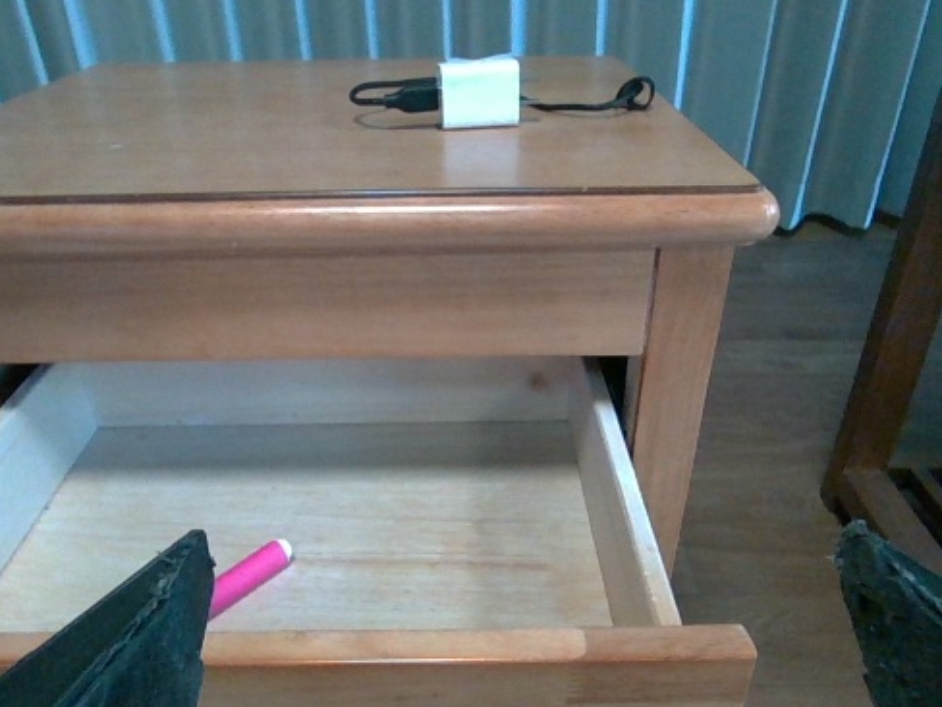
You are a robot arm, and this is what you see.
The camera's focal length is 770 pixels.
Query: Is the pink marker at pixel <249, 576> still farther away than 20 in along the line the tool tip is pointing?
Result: no
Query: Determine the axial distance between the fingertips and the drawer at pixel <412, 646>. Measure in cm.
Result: about 10 cm
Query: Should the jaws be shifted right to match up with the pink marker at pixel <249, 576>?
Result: no
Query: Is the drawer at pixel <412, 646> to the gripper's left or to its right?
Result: left
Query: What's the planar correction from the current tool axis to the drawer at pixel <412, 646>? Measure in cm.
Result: 2 cm to the left, 13 cm down
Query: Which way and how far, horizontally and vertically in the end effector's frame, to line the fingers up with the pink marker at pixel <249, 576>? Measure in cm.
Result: 12 cm to the left, 24 cm down
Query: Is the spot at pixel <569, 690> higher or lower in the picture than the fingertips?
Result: lower
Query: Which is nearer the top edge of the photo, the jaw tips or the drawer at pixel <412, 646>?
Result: the jaw tips
